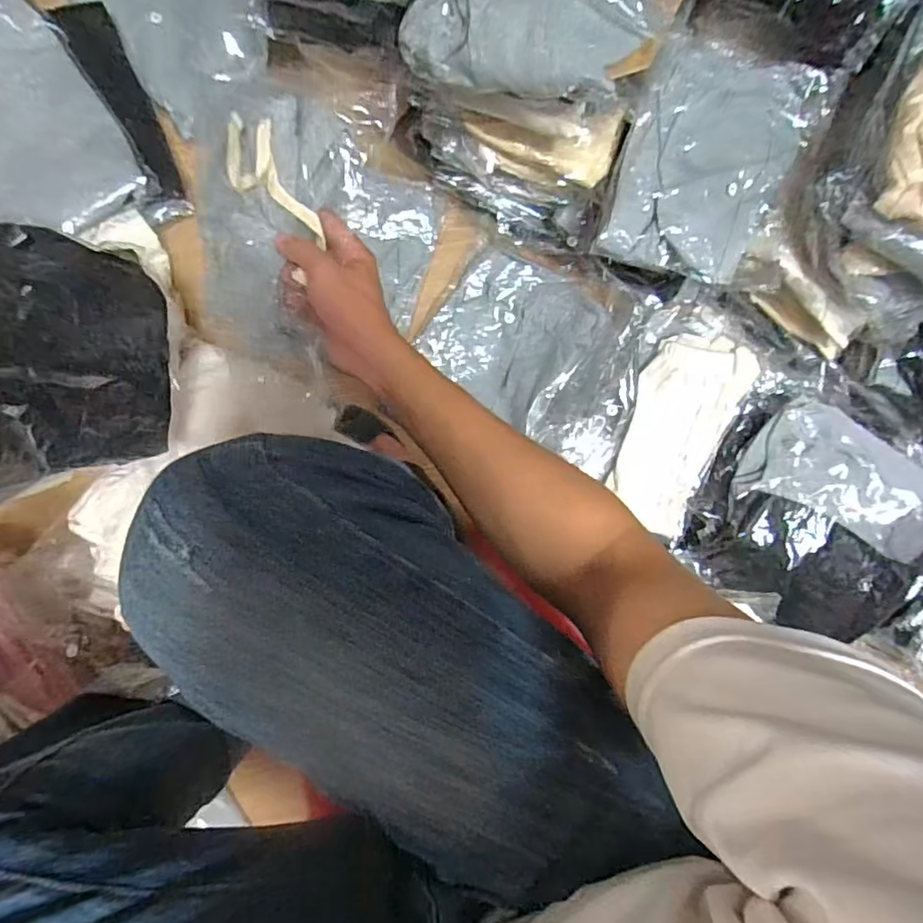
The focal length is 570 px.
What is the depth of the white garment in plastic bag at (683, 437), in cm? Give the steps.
Endpoints: (723, 336), (636, 516)
Real size ≈ 24.4 cm
Size in pixels = √((723 − 636)² + (516 − 336)²) = 200 px
Depth = focal length × real size / size in pixels = 570 × 24.4 / 200 = 69.5 cm
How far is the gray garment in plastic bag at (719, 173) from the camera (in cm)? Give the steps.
Endpoints: (755, 57), (686, 276)
Real size ≈ 23.9 cm
Size in pixels = √((755 − 686)² + (276 − 57)²) = 230 px
Depth = focal length × real size / size in pixels = 570 × 23.9 / 230 = 59.2 cm
